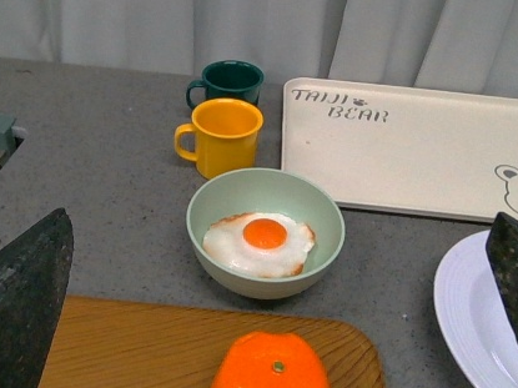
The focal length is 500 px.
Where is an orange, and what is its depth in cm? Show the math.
Pixel: (271, 379)
Edge pixels: (214, 380), (327, 380)
Span in pixels = 327 − 214 = 113 px
Real span ≈ 6.9 cm
Distance = focal length × real span / span in pixels = 500 × 6.9 / 113 = 30.5 cm
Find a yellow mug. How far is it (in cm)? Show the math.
Pixel: (226, 124)
Edge pixels: (178, 128), (256, 146)
Span in pixels = √((256 − 178)² + (146 − 128)²) = 80 px
Real span ≈ 8.6 cm
Distance = focal length × real span / span in pixels = 500 × 8.6 / 80 = 53.8 cm
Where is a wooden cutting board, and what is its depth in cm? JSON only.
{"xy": [129, 363], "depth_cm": 35.6}
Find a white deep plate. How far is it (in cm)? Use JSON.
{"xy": [471, 313], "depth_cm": 39.1}
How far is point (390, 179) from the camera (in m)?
0.574
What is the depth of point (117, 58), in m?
0.766
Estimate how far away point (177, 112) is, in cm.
67.5
